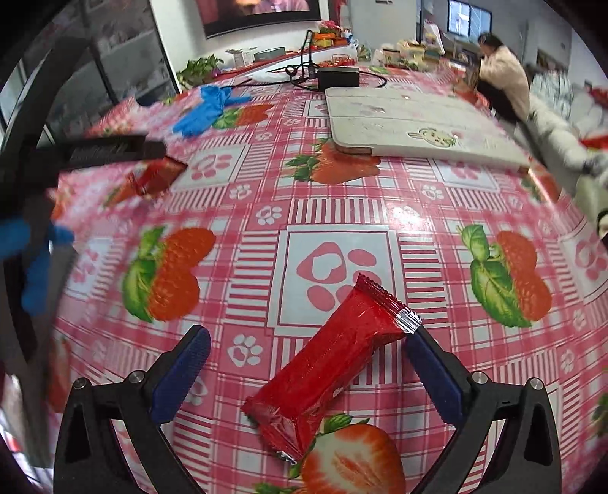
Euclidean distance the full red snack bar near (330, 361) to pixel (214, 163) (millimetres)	209
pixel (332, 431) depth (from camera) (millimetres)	89
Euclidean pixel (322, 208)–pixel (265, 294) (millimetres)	71
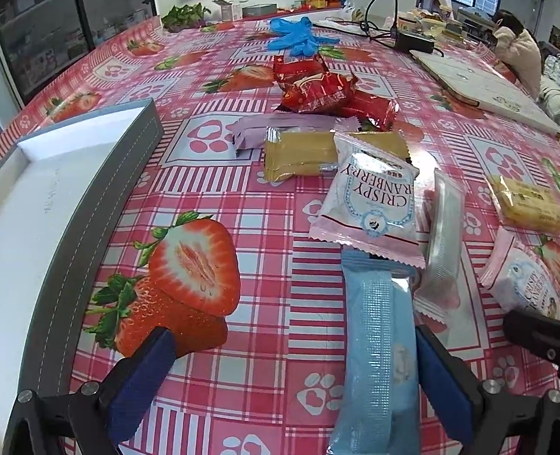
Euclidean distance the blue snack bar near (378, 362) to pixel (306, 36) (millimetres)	423
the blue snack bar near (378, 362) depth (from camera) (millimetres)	85
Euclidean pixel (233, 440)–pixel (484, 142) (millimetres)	293
